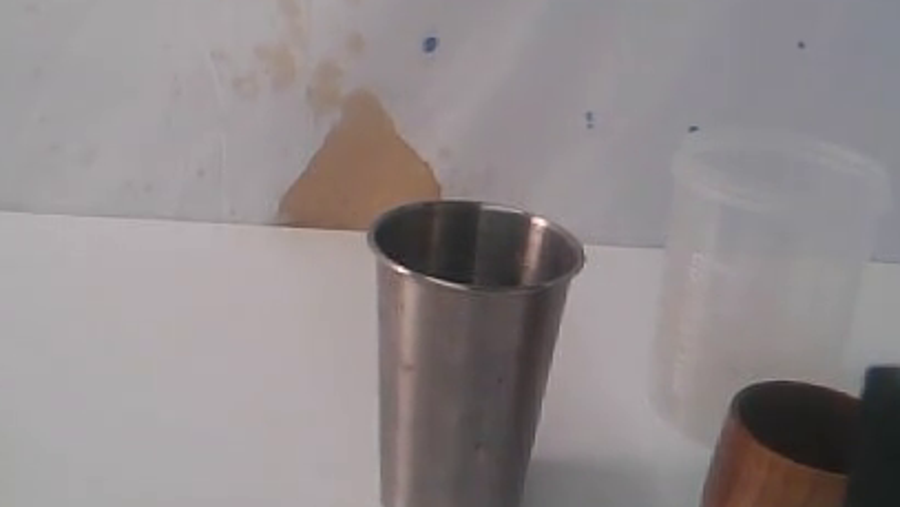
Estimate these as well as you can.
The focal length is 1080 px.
Robot, is the wooden cup at pixel (779, 499) under 20 inches from your finger tips?

Yes.

